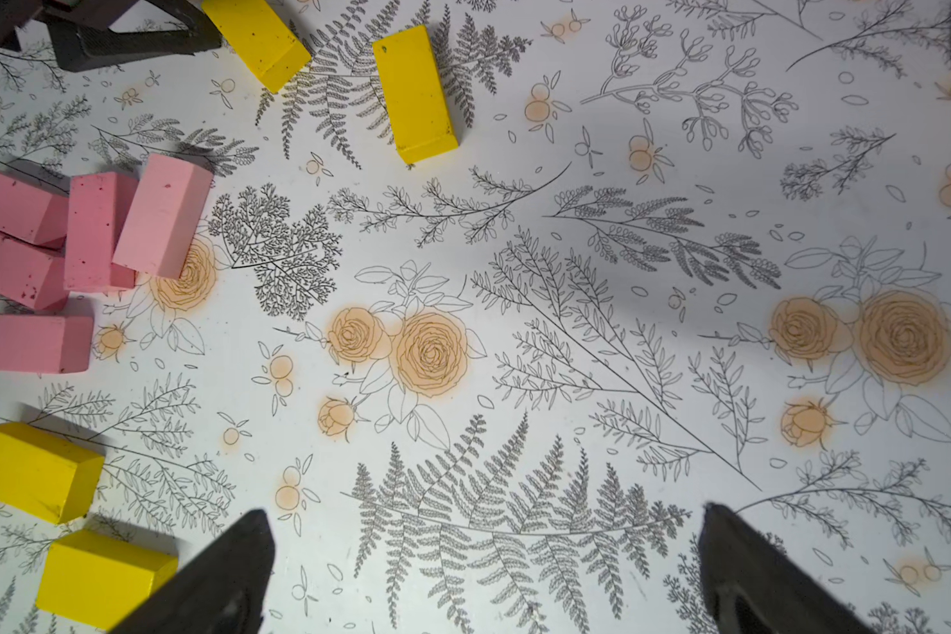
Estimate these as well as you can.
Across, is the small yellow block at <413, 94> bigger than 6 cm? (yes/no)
No
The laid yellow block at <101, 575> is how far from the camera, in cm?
Approximately 21.3 cm
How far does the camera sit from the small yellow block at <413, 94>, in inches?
Approximately 8.7 in
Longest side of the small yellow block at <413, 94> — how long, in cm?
Approximately 6.3 cm
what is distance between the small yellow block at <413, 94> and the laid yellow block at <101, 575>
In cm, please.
Approximately 27.2 cm
